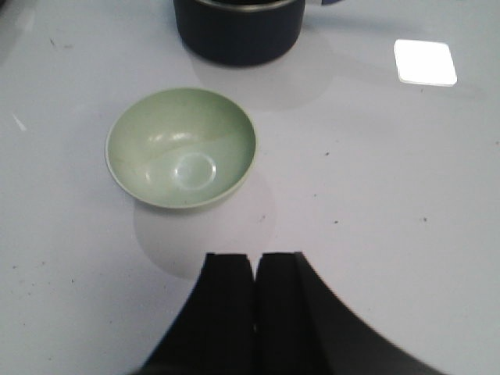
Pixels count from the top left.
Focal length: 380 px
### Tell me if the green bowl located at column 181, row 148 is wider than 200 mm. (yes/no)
No.

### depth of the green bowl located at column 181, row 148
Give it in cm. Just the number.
41.2

